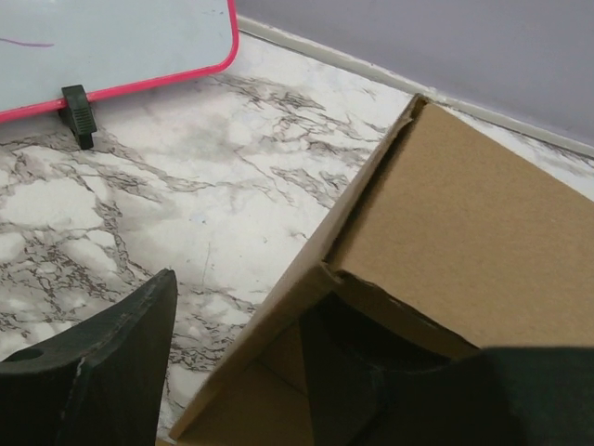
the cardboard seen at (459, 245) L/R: right
